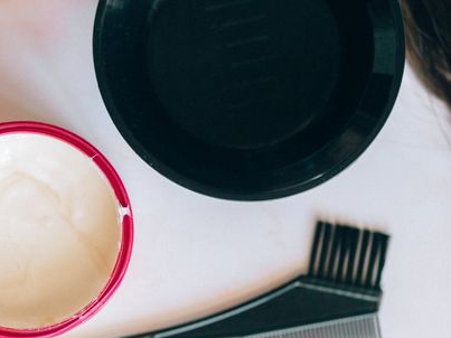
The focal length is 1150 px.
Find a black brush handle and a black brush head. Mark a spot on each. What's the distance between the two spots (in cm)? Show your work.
Black brush handle: pixel (231, 320), depth ≈ 55.9 cm
Black brush head: pixel (348, 255), depth ≈ 56.4 cm
Difference in the image plane ≈ 6.6 cm
Depth difference = 56.4 - 55.9 = 0.5 cm
Straight-line distance = √(difference in the image plane² + depth difference²) = √(6.6² + 0.5²) = 6.6 cm
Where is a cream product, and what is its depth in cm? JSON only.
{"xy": [22, 231], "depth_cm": 53.9}
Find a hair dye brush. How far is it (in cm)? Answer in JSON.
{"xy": [281, 312], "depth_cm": 56.1}
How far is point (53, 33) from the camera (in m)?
0.549
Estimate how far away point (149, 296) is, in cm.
56.0
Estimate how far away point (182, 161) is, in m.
0.539
